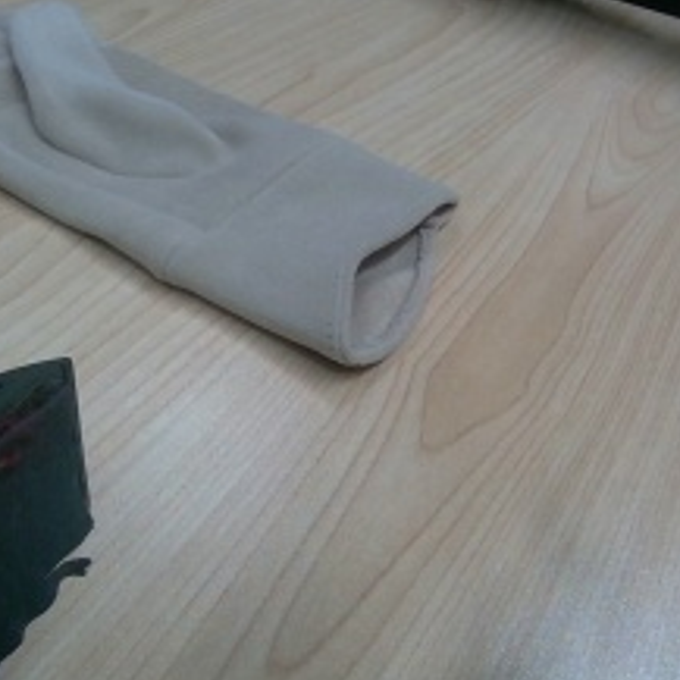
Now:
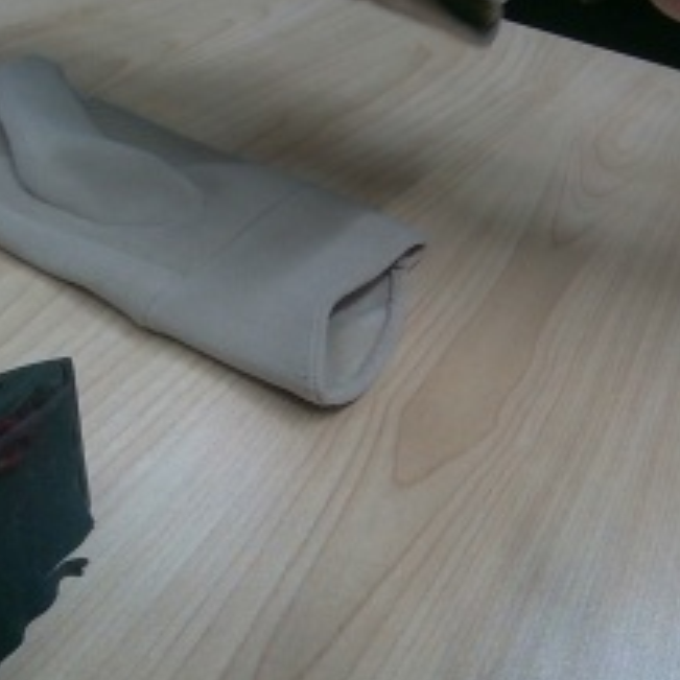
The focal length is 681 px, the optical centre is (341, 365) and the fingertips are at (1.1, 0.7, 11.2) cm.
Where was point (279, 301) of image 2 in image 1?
[304, 257]
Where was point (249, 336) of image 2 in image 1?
[271, 293]
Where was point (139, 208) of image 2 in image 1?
[159, 159]
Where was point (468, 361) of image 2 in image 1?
[499, 324]
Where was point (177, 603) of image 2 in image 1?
[193, 563]
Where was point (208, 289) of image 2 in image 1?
[229, 244]
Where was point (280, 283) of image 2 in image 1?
[305, 239]
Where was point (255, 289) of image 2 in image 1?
[279, 245]
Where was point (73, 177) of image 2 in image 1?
[92, 126]
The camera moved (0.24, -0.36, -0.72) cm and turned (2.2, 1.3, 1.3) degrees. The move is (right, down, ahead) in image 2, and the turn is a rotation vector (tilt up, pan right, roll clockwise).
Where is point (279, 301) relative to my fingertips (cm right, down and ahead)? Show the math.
Same point in image 1: (304, 257)
Lens distortion: small
With the camera's turn undone = (304, 257) rotated by (-2.2, -1.3, -1.3) degrees = (287, 285)
Shift in y = 285 - 301 = -16 px
Pixels from centre = 285 - 365 = -80 px
Depth = (focal length * move down - pixels from centre * move ahead) / shift = (681 * (-0.36) - (-80) * (-0.72)) / (-16) = (-245.16 - 57.6) / (-16) = -302.76 / (-16) = 18.9 cm
Right of the camera = (x - centre x) * depth / focal length = (279 - 341) * 18.9 / 681 = -1.7 cm
Down from the camera = (y - centre y) * depth / focal length = (301 - 365) * 18.9 / 681 = -1.8 cm
From the fingertips = (right, down, depth) - fingertips = (-1.7, -1.8, 18.9) - (1.1, 0.7, 11.2) = (-2.8, -2.5, 7.7) cm
Is that point where the fingertips would close? no
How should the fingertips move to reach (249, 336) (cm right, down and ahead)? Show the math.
Same point in image 1: (271, 293)
Lens distortion: small
With the camera's turn undone = (271, 293) rotated by (-2.2, -1.3, -1.3) degrees = (254, 321)
Shift in y = 321 - 336 = -15 px
Pixels from centre = 321 - 365 = -44 px
Depth = (focal length * move down - pixels from centre * move ahead) / shift = (681 * (-0.36) - (-44) * (-0.72)) / (-15) = (-245.16 - 31.68) / (-15) = -276.84 / (-15) = 18.5 cm
Right of the camera = (x - centre x) * depth / focal length = (249 - 341) * 18.5 / 681 = -2.5 cm
Down from the camera = (y - centre y) * depth / focal length = (336 - 365) * 18.5 / 681 = -0.8 cm
From the fingertips = (right, down, depth) - fingertips = (-2.5, -0.8, 18.5) - (1.1, 0.7, 11.2) = (-3.6, -1.5, 7.3) cm
Is that point where the fingertips would close? no
